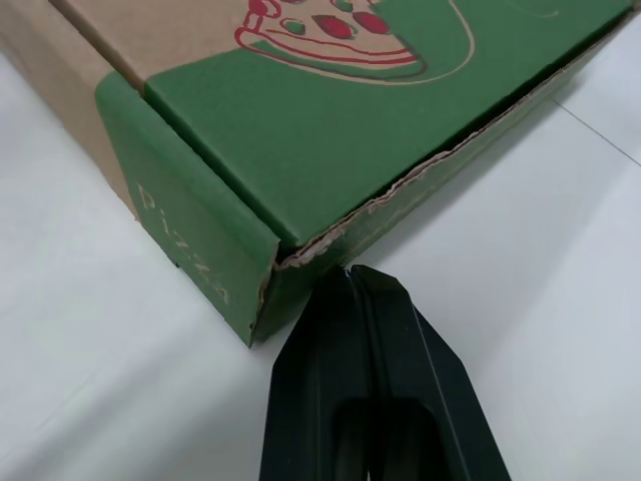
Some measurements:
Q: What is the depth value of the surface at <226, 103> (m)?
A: 0.07 meters.
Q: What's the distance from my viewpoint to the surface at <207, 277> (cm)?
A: 8 centimeters.
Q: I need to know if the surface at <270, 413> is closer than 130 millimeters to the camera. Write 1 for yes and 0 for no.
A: 1
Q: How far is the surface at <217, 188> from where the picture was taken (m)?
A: 0.06 meters.
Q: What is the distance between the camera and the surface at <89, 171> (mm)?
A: 105 millimeters.
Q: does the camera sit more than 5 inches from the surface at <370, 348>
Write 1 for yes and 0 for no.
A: 0
